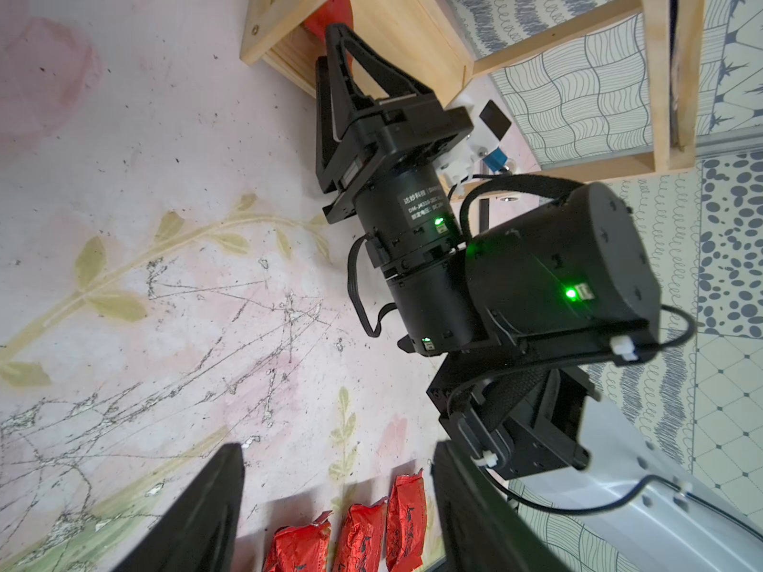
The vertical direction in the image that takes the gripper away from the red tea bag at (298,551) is up.
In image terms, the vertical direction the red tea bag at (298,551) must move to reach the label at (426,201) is up.
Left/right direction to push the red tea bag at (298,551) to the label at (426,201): right.
